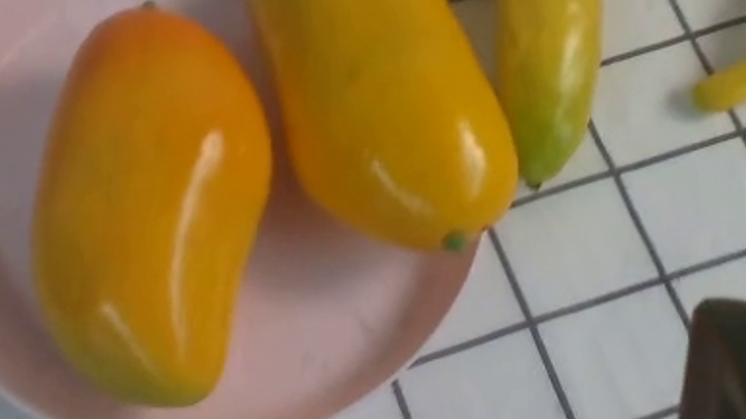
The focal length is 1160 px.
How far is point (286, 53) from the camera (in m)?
0.346
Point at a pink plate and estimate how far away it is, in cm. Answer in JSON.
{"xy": [337, 311], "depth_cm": 36.3}
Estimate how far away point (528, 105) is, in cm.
36.6
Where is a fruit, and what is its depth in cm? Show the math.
Pixel: (157, 157)
Edges: (101, 386), (194, 23)
Apparent size = sqrt((194 - 101)**2 + (386 - 23)**2) = 375 px
Actual size ~ 10.7 cm
Distance from the camera = focal length * actual size / apparent size = 1160 * 10.7 / 375 = 33.1 cm
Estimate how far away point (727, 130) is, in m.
0.388
